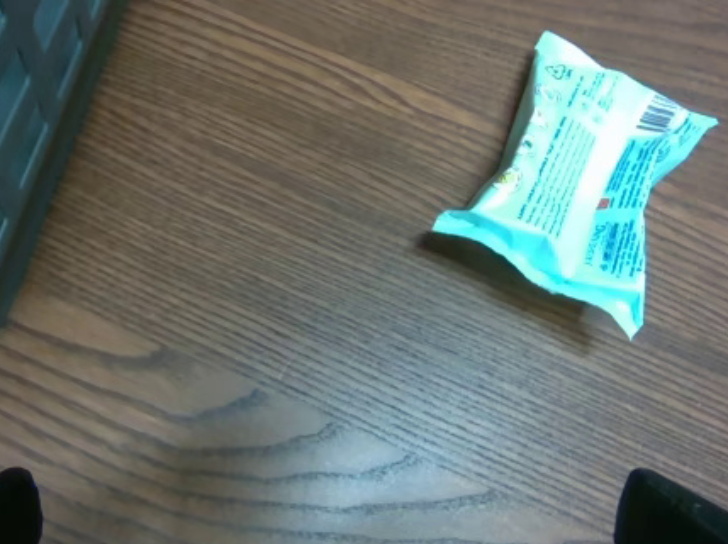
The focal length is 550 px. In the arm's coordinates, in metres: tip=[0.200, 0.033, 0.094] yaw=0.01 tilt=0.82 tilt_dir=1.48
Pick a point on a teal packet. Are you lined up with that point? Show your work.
Teal packet: at (601, 136)
Going straight down, the gripper lands at: (283, 505)
Error right in the picture: about 0.126 m
Error up in the picture: about 0.147 m
Picture right, in the arm's axes = (cos(yaw), sin(yaw)) = (cos(0.01), sin(0.01)) = (1.000, 0.010)
Picture up, in the arm's axes = (-sin(yaw), cos(yaw)) = (-0.010, 1.000)
Move = error right * picture right + error up * picture up = 0.126 * (1.000, 0.010) + 0.147 * (-0.010, 1.000) = (0.125, 0.148) m
Target = tip + move = (0.200, 0.033) + (0.125, 0.148) = (0.325, 0.181) m
Length of the move = sqrt(0.125^2 + 0.148^2) = 0.194 m
Lined up (within 0.02 m)? 0.194 >= 0.02, so no
